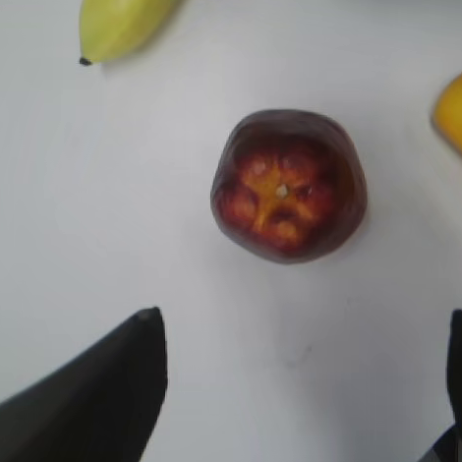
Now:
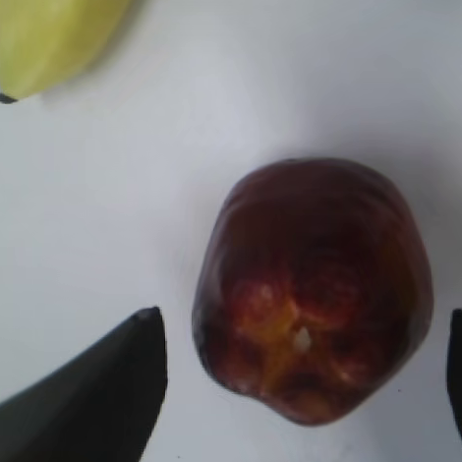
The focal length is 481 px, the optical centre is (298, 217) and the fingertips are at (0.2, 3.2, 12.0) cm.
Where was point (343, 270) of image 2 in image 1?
[308, 152]
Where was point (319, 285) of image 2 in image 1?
[294, 158]
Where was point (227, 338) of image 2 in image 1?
[237, 188]
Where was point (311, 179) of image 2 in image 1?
[284, 113]
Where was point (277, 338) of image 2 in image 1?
[267, 190]
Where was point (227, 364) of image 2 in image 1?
[236, 202]
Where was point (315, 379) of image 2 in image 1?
[289, 215]
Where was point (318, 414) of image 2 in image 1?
[291, 237]
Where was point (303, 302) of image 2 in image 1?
[284, 169]
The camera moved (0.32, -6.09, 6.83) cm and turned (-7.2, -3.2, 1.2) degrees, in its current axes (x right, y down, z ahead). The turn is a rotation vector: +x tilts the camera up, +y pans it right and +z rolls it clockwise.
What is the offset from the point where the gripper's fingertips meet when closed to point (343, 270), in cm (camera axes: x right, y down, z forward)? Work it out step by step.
In image 1: (308, 152)
Lens distortion: small
With the camera's turn undone = (308, 152) rotated by (7.2, 3.2, -1.2) degrees = (334, 88)
Disparity in y = 88 - 270 = -182 px
Pixels from centre = 88 - 217 = -129 px
Depth = (focal length × move down - pixels from centre × move ahead) / disparity = (481 × (-6.09) - (-129) × 6.83) / (-182) = (-2929.29 - (-881.07)) / (-182) = -2048.22 / (-182) = 11.3 cm
Right of the camera = (x - centre x) × depth / focal length = (343 - 298) × 11.3 / 481 = 1.1 cm
Down from the camera = (y - centre y) × depth / focal length = (270 - 217) × 11.3 / 481 = 1.2 cm
Offset = (right, down, depth) - fingertips = (1.1, 1.2, 11.3) - (0.2, 3.2, 12.0) = (0.9, -2.0, -0.7) cm
Between the fingers? no
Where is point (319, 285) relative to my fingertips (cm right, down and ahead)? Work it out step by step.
In image 1: (294, 158)
Lens distortion: small
With the camera's turn undone = (294, 158) rotated by (7.2, 3.2, -1.2) degrees = (319, 95)
Disparity in y = 95 - 285 = -190 px
Pixels from centre = 95 - 217 = -122 px
Depth = (focal length × move down - pixels from centre × move ahead) / disparity = (481 × (-6.09) - (-122) × 6.83) / (-190) = (-2929.29 - (-833.26)) / (-190) = -2096.03 / (-190) = 11.0 cm
Right of the camera = (x - centre x) × depth / focal length = (319 - 298) × 11.0 / 481 = 0.5 cm
Down from the camera = (y - centre y) × depth / focal length = (285 - 217) × 11.0 / 481 = 1.6 cm
Offset = (right, down, depth) - fingertips = (0.5, 1.6, 11.0) - (0.2, 3.2, 12.0) = (0.3, -1.6, -1.0) cm
Between the fingers? no
